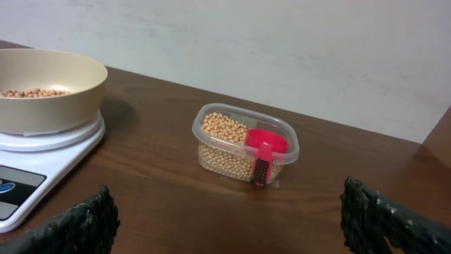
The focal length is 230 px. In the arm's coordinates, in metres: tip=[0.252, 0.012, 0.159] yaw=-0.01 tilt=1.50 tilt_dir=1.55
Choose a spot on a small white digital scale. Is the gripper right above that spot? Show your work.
Small white digital scale: pixel (39, 158)
Going straight down, the gripper lands: below the image
Offset right in the image ≈ -0.201 m
Offset up in the image ≈ 0.154 m
Image right, in the arm's axes = (cos(yaw), sin(yaw)) = (cos(-0.01), sin(-0.01)) = (1.000, -0.010)
Image up, in the arm's axes = (-sin(yaw), cos(yaw)) = (0.010, 1.000)
Move = offset right × image right + offset up × image up = -0.201 × (1.000, -0.010) + 0.154 × (0.010, 1.000) = (-0.199, 0.156) m
Target = tip + move = (0.252, 0.012) + (-0.199, 0.156) = (0.053, 0.168) m
Distance to move = √((-0.199)² + 0.156²) = 0.253 m
Lined up (within 0.02 m)? 0.253 ≥ 0.02, so no
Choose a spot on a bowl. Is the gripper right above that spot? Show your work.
Bowl: pixel (41, 69)
Going straight down, the gripper lands: below the image
Offset right in the image ≈ -0.277 m
Offset up in the image ≈ 0.282 m
Image right, in the arm's axes = (cos(yaw), sin(yaw)) = (cos(-0.01), sin(-0.01)) = (1.000, -0.010)
Image up, in the arm's axes = (-sin(yaw), cos(yaw)) = (0.010, 1.000)
Move = offset right × image right + offset up × image up = -0.277 × (1.000, -0.010) + 0.282 × (0.010, 1.000) = (-0.274, 0.285) m
Target = tip + move = (0.252, 0.012) + (-0.274, 0.285) = (-0.022, 0.297) m
Distance to move = √((-0.274)² + 0.285²) = 0.395 m
Lined up (within 0.02 m)? 0.395 ≥ 0.02, so no
